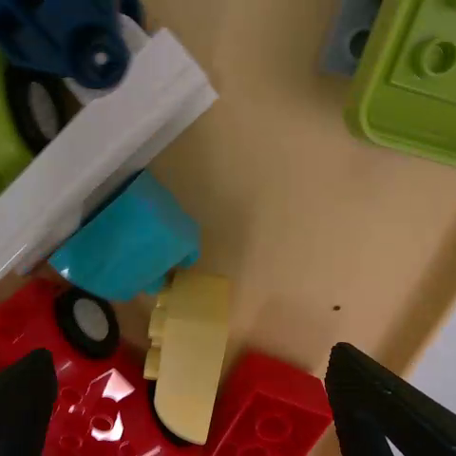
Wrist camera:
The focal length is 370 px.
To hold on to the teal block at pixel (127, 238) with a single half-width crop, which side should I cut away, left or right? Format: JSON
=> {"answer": "right"}
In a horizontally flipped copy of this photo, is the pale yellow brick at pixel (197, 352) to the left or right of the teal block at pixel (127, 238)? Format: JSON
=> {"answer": "left"}
